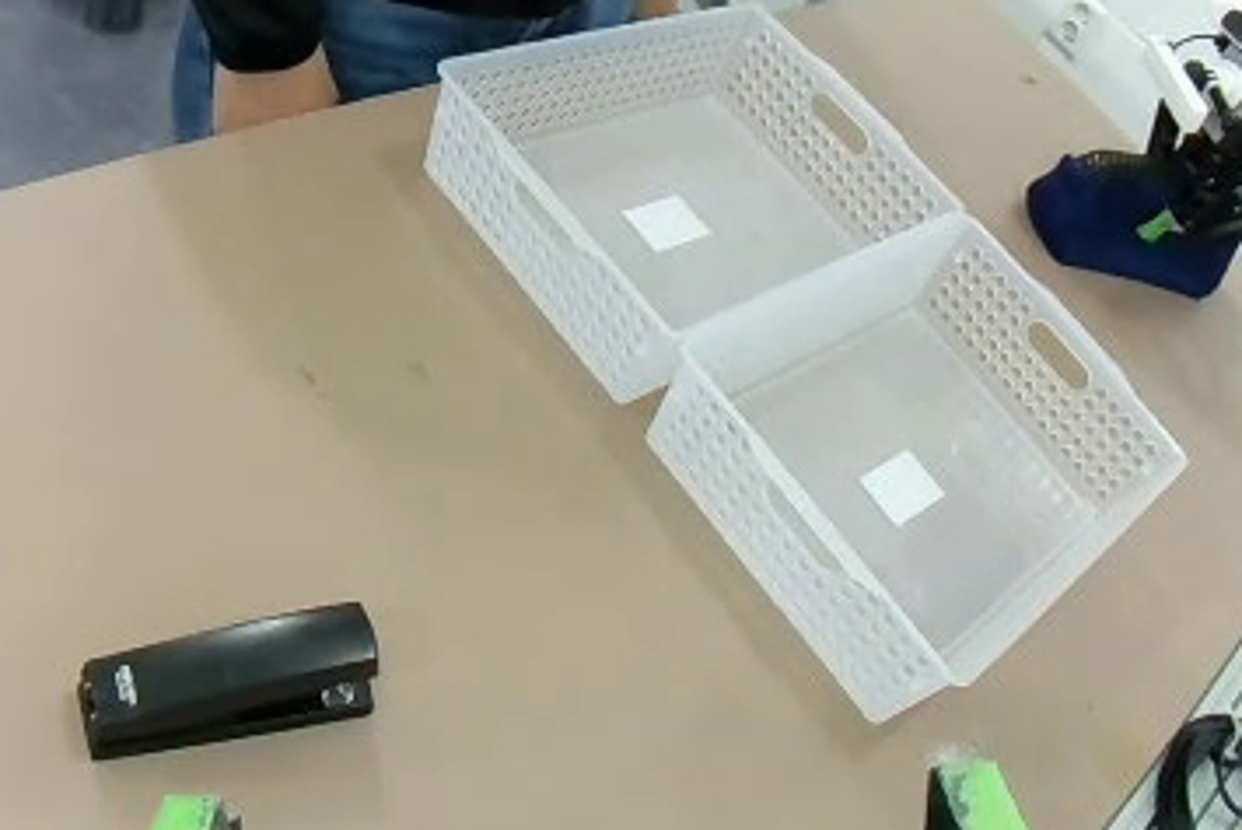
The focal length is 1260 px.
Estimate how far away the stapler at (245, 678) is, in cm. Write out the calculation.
True size: about 11.7 cm
Endpoints: (78, 706), (378, 656)
Apparent size = sqrt((378 - 78)^2 + (706 - 656)^2) = 304 px
Distance from the camera = focal length * true size / apparent size = 1260 * 11.7 / 304 = 48.5 cm
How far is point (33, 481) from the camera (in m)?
0.527
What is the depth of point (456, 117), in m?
0.678
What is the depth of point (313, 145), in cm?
70.0
